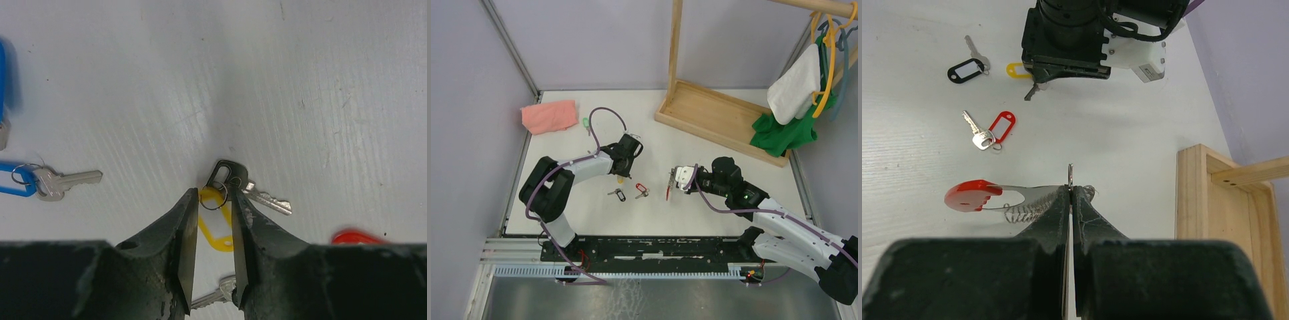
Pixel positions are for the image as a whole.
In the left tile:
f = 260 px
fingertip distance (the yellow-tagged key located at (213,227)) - 29 mm
